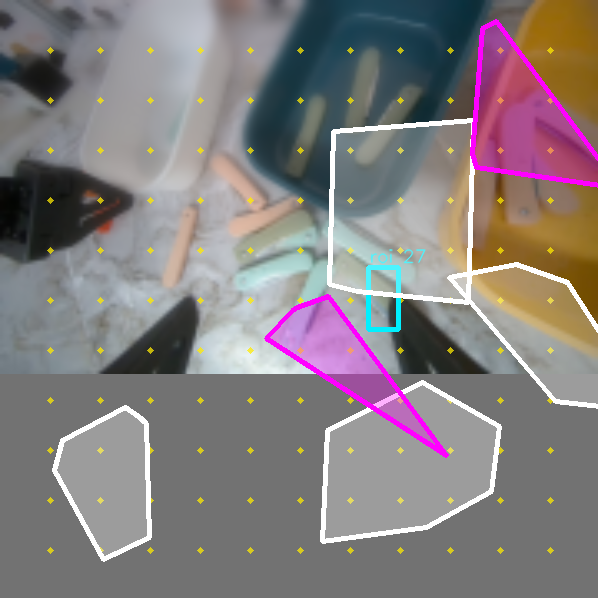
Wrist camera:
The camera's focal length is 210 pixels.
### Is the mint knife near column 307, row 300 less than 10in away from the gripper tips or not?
Yes.

